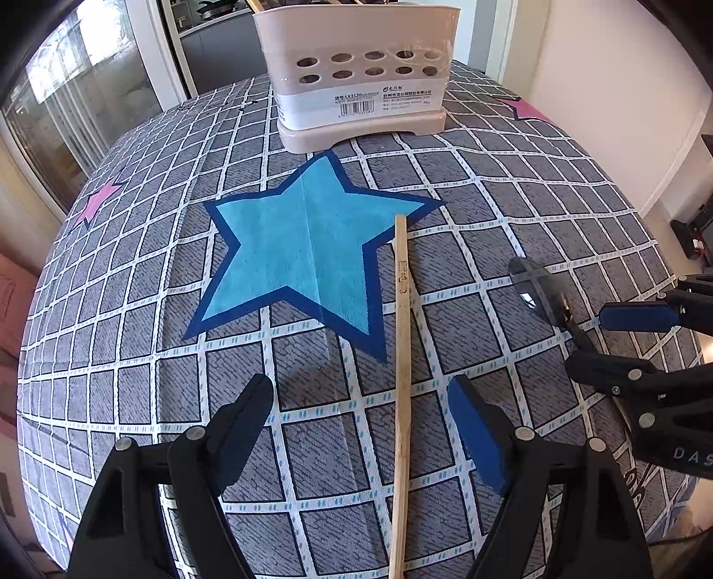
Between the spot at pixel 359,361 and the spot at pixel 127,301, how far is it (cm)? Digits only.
17.3
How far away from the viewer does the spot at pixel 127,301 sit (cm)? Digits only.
14.7
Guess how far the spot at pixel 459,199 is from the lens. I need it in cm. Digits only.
17.4
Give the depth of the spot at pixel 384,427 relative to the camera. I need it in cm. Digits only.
11.3
